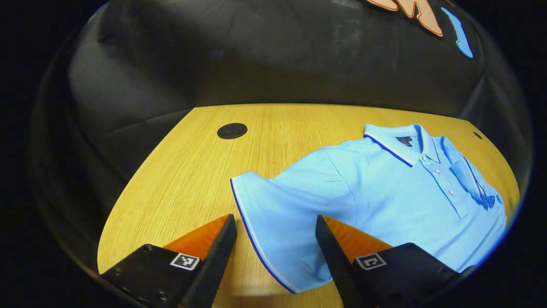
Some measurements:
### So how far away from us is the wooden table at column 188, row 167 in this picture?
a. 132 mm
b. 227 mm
b.

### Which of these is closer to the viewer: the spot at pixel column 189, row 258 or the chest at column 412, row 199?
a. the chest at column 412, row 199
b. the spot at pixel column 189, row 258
b.

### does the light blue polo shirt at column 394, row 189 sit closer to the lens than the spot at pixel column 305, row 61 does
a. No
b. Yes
b.

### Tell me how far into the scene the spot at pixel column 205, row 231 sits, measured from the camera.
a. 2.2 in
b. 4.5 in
b.

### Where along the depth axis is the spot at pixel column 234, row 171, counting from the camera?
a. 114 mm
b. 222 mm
b.

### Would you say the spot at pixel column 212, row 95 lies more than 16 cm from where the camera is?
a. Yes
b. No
a.

